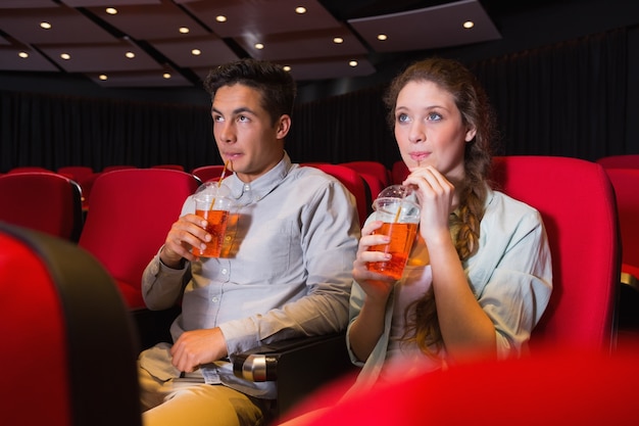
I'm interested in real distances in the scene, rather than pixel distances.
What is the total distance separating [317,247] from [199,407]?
0.53m

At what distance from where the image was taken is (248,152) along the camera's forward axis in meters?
1.92

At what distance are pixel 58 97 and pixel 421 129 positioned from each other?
12184mm

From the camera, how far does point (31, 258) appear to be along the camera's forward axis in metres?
0.41

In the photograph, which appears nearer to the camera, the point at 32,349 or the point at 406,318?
the point at 32,349

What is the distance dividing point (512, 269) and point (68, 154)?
482 inches

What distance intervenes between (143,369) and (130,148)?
12014 mm

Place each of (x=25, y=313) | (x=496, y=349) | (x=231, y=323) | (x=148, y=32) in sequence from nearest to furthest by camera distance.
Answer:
(x=25, y=313) → (x=496, y=349) → (x=231, y=323) → (x=148, y=32)

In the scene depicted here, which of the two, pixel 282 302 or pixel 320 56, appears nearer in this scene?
pixel 282 302

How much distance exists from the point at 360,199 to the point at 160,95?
480 inches

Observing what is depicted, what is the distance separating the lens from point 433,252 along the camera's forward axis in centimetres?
130

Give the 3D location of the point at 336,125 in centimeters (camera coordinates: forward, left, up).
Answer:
(1162, -32, 165)

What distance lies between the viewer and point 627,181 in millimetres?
2213

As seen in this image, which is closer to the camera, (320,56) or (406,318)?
(406,318)

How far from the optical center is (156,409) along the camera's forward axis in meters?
1.43

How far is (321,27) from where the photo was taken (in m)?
8.42

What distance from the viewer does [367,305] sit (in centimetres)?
143

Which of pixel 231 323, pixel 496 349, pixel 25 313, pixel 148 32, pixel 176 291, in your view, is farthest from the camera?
pixel 148 32

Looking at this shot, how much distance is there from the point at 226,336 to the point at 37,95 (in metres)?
11.9

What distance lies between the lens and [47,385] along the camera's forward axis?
413 millimetres

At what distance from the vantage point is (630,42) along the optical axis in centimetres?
680

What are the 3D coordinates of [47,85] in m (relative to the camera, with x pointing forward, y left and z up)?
(12.18, 5.37, 2.52)

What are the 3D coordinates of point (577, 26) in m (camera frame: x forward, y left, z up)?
(7.35, -3.07, 2.22)
